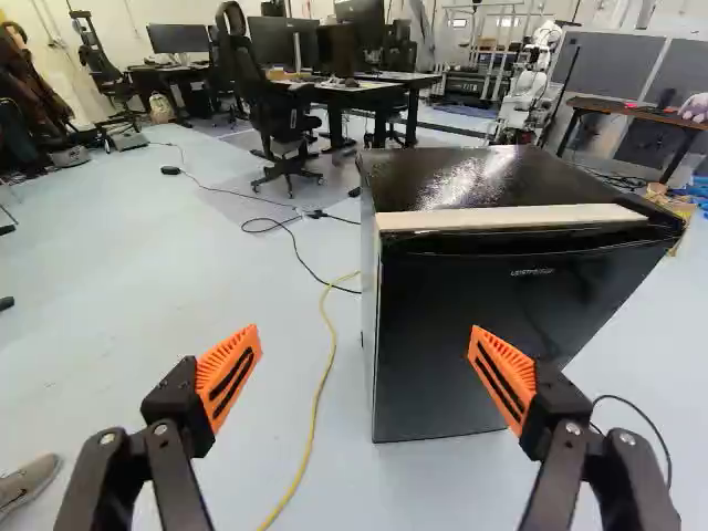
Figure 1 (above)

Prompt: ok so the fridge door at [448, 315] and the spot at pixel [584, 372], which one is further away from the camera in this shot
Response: the spot at pixel [584, 372]

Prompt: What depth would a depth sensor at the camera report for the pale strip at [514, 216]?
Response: around 0.40m

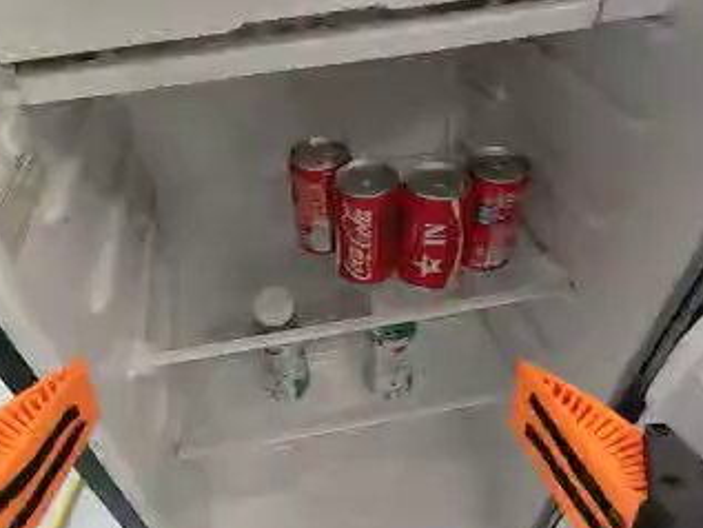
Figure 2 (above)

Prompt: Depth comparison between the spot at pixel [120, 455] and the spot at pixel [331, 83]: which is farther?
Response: the spot at pixel [331, 83]

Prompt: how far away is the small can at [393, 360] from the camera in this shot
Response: around 0.56m

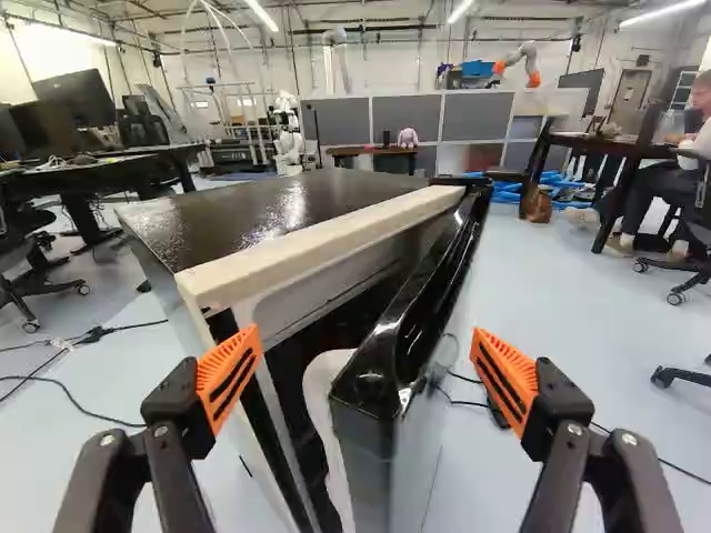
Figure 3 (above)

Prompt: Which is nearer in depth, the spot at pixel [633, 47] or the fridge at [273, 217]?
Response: the fridge at [273, 217]

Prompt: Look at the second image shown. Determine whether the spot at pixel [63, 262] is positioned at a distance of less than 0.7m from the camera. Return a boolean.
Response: true

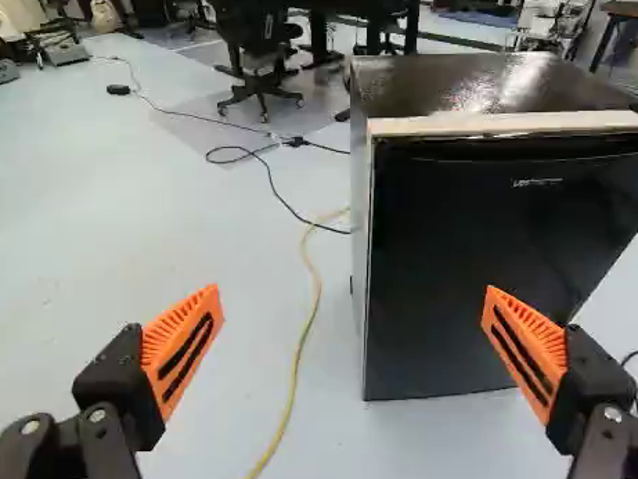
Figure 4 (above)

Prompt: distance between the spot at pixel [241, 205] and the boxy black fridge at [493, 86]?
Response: around 1.29m

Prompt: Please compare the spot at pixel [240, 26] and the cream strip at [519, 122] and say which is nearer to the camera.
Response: the cream strip at [519, 122]

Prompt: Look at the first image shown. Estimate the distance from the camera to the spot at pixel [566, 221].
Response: around 0.40m

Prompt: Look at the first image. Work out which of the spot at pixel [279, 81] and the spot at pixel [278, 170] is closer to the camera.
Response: the spot at pixel [279, 81]

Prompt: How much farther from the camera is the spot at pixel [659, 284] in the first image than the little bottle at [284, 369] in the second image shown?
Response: 0.90m

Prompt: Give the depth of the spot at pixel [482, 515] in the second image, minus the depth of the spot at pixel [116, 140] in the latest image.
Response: -1.52m

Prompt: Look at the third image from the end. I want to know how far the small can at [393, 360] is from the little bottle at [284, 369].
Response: around 0.12m

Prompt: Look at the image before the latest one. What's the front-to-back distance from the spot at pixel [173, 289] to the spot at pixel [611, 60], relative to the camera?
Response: around 5.27m

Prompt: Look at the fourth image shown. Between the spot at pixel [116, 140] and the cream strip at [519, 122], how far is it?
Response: around 2.43m

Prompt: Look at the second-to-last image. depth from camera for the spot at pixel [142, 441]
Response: around 0.10m

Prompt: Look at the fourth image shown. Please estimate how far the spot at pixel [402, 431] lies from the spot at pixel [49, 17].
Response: around 6.91m

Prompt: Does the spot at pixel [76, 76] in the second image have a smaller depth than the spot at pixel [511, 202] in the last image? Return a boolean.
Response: true

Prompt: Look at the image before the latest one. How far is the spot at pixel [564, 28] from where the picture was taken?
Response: around 5.65m

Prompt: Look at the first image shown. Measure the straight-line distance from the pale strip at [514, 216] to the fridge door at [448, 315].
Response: around 0.19m

